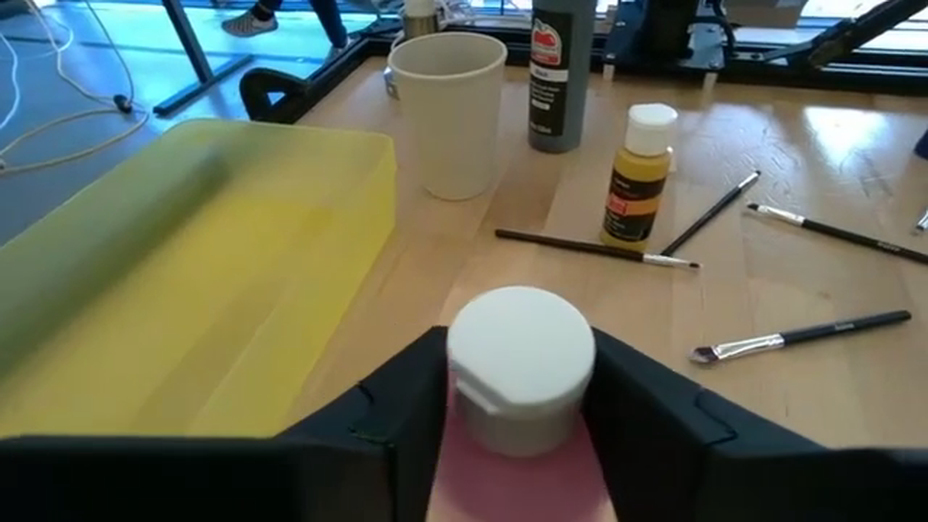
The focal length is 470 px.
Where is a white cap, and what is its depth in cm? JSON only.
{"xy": [518, 353], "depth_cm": 8.7}
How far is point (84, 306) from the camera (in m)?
0.294
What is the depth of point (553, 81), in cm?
38.2
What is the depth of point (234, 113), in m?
2.412
